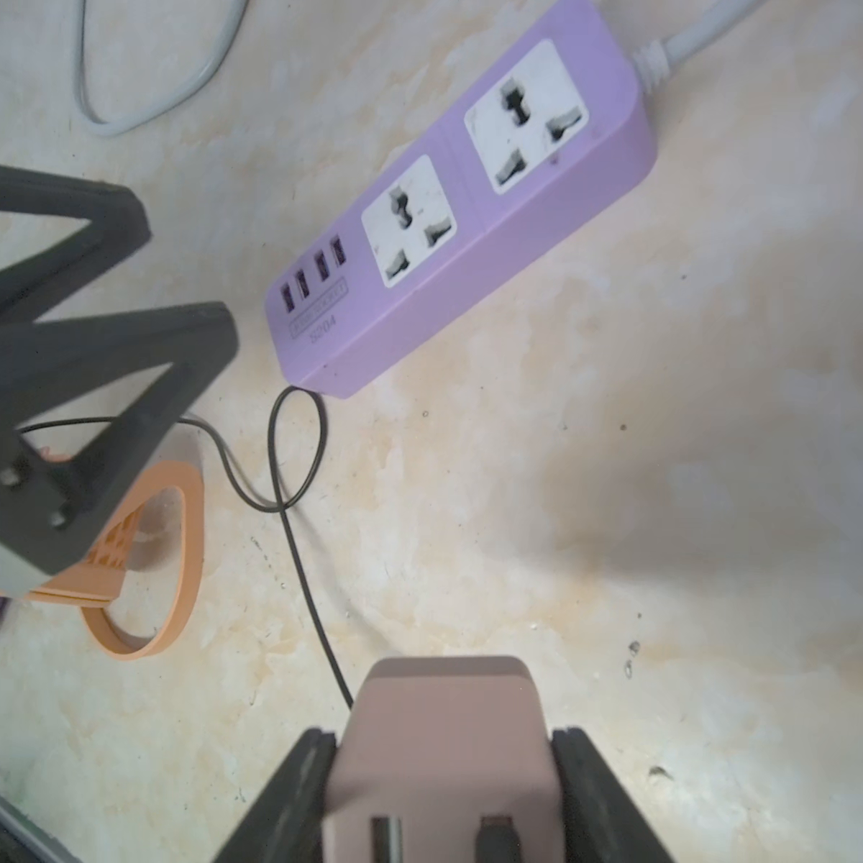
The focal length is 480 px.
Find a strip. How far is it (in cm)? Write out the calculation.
Location: (453, 208)
Edge pixels: (443, 114), (565, 238)
Apparent span = sqrt((565 - 443)^2 + (238 - 114)^2) = 174 px
True span: about 5.6 cm
Depth = focal length * true span / apparent span = 480 * 5.6 / 174 = 15.4 cm
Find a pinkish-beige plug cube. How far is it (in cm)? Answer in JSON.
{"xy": [442, 716], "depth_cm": 8.9}
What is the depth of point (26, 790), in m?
0.369
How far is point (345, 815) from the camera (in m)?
0.074
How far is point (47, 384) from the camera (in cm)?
10.7
